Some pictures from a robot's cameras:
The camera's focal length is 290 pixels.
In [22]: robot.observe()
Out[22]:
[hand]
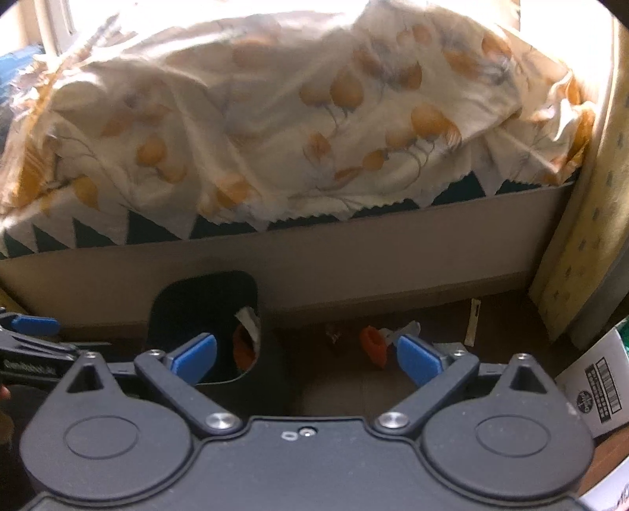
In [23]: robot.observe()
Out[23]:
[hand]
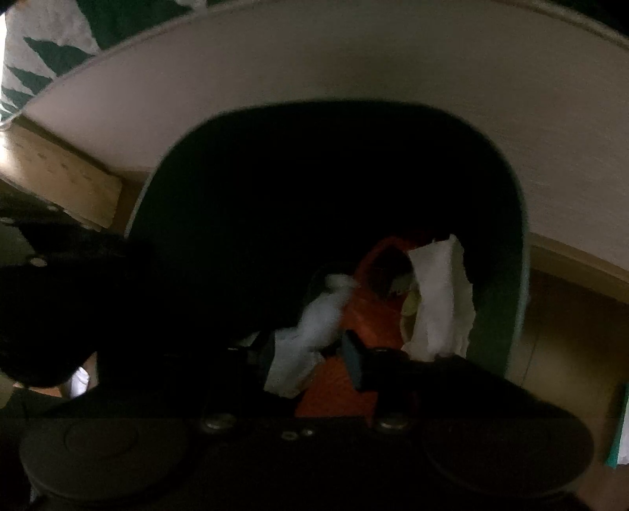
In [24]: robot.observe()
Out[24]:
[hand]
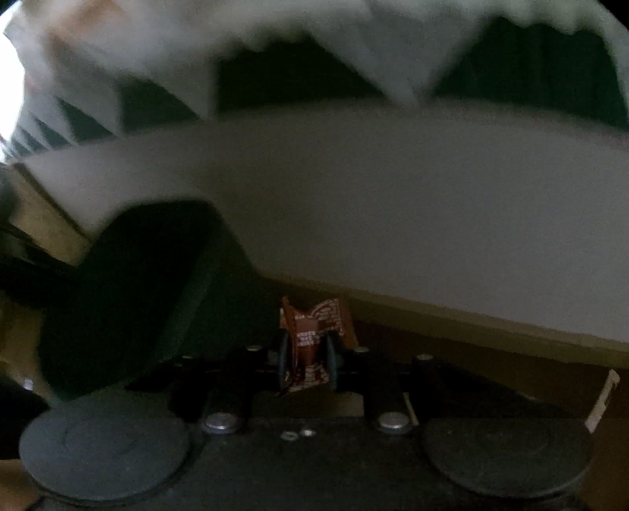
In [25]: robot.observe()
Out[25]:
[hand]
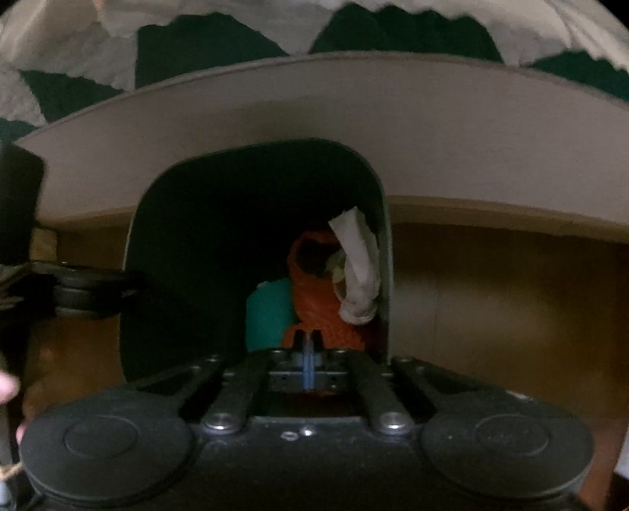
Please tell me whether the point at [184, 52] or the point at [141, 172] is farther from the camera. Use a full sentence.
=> Of the pair the point at [184, 52] and the point at [141, 172], the one farther out is the point at [141, 172].
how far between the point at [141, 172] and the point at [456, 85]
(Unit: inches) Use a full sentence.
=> Going straight from the point at [141, 172] to the point at [456, 85] covers 16.0in.
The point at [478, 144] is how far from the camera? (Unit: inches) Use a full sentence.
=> Measured from the camera, the point at [478, 144] is 9.9in away.
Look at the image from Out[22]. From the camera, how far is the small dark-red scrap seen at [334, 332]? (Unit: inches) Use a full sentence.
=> The distance between the camera and the small dark-red scrap seen at [334, 332] comes out to 27.7in.
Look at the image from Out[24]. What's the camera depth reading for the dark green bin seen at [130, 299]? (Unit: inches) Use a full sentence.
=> The camera sees the dark green bin seen at [130, 299] at a depth of 13.7in.
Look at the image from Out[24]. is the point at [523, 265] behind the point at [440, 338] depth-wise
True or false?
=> false
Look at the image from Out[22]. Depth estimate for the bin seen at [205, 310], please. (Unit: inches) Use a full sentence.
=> In camera coordinates, the bin seen at [205, 310] has a depth of 22.0in.
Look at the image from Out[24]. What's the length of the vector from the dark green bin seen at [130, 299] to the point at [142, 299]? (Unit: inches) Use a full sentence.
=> The 3D distance between the dark green bin seen at [130, 299] and the point at [142, 299] comes to 0.8in.
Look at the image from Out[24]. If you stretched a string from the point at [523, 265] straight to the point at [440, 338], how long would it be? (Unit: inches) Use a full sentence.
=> The segment joining the point at [523, 265] and the point at [440, 338] has a length of 8.2in.
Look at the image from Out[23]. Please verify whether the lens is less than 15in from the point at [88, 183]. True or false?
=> false
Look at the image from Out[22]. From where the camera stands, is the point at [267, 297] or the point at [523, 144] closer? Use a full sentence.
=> Of the point at [523, 144] and the point at [267, 297], the one nearer the lens is the point at [523, 144].
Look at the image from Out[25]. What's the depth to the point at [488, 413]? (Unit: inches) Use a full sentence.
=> From the look of it, the point at [488, 413] is 2.1in from the camera.
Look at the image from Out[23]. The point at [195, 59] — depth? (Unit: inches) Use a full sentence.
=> The distance between the camera and the point at [195, 59] comes out to 7.4in.
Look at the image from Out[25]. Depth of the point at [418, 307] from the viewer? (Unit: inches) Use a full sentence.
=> The estimated depth of the point at [418, 307] from the camera is 16.1in.
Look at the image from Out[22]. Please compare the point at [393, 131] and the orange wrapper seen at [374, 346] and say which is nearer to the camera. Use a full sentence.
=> In the comparison between the point at [393, 131] and the orange wrapper seen at [374, 346], the closer to the camera is the point at [393, 131].
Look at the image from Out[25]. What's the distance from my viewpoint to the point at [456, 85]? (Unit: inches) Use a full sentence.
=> Looking through the camera, the point at [456, 85] is about 7.1in away.
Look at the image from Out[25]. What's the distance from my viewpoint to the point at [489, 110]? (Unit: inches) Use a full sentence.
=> Measured from the camera, the point at [489, 110] is 7.8in away.
